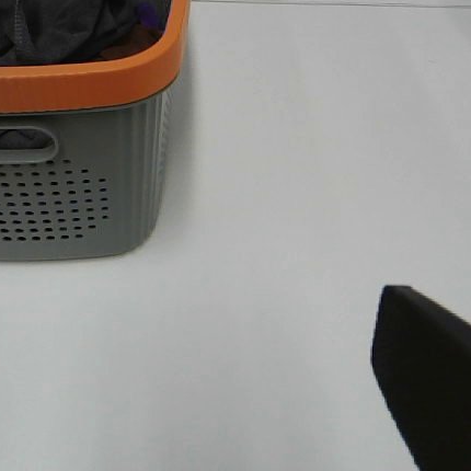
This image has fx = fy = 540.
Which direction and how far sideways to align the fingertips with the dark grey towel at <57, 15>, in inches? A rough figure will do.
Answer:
Left: 4 in
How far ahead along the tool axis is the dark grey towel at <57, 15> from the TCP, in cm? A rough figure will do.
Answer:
Around 39 cm
